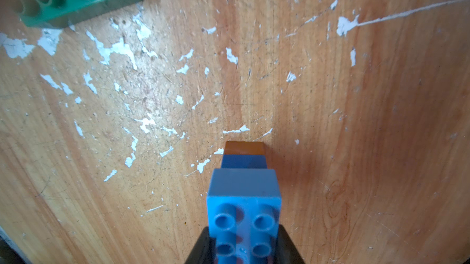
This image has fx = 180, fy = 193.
Moving straight along its axis, the tool tip reaches the level of the green brick after 0.051 m.
With respect to the fingers, the green brick is located on the left.
